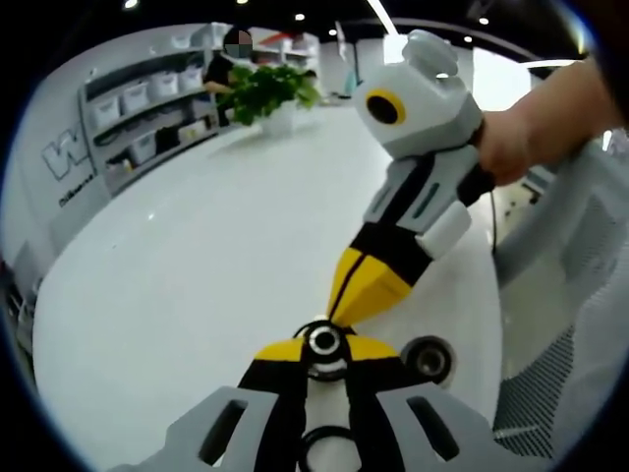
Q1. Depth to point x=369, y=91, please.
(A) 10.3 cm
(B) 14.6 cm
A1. (A) 10.3 cm

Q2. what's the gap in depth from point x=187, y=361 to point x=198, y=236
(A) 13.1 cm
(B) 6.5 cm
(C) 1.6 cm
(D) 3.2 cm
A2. (A) 13.1 cm

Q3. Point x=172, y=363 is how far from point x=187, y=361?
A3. 1.8 cm

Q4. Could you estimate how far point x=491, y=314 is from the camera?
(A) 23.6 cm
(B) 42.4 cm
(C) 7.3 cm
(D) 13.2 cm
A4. (D) 13.2 cm

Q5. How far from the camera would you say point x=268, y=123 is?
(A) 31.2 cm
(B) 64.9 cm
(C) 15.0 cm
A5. (B) 64.9 cm

